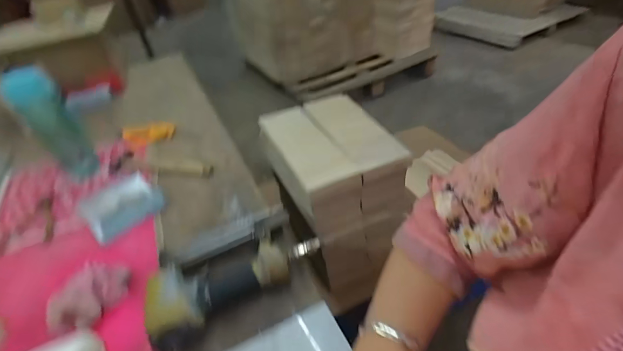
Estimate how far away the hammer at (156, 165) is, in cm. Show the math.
Edges: (116, 160), (213, 168)
Real size parallel to the image plane ≈ 21.7 cm
Apparent size = √((213 − 116)² + (168 − 160)²) = 97 px
Focal length ≈ 320 px
Depth = focal length × real size / apparent size = 320 × 21.7 / 97 = 71.6 cm
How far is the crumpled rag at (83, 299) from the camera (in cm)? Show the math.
Edges: (52, 336), (126, 266)
Real size parallel to the image plane ≈ 14.9 cm
Apparent size = √((126 − 52)² + (336 − 266)²) = 102 px
Depth = focal length × real size / apparent size = 320 × 14.9 / 102 = 46.7 cm
